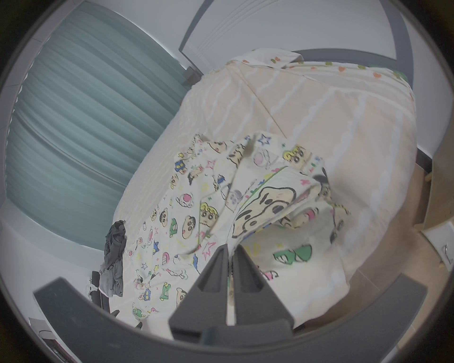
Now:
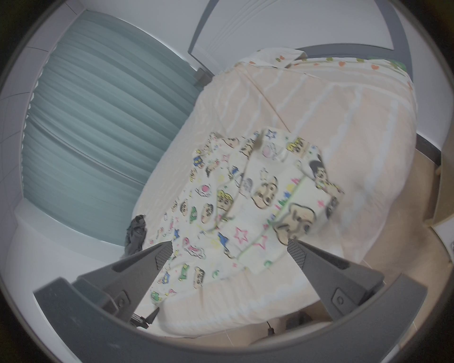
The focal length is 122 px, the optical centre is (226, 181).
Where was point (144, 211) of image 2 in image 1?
[124, 217]
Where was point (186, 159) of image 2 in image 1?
[168, 162]
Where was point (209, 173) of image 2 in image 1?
[191, 181]
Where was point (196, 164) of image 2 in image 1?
[177, 169]
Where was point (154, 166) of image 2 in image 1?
[136, 167]
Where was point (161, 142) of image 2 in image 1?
[146, 143]
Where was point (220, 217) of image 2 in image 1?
[203, 234]
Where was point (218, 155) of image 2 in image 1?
[202, 161]
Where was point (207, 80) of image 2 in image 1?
[196, 79]
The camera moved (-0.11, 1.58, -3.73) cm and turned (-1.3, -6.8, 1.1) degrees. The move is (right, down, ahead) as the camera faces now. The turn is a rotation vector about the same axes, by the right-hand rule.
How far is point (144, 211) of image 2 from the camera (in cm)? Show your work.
In image 1: (124, 217)
Lens distortion: too large to triangulate
Depth by eye ≈ 87.2 cm
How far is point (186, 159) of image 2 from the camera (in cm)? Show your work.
In image 1: (168, 162)
Lens distortion: small
Without the rotation = (168, 162) rotated by (1.3, 6.8, -1.1) degrees = (184, 161)
Disparity in x = 184 − 186 = -2 px, too small to triangulate
Depth by eye ≈ 59.0 cm
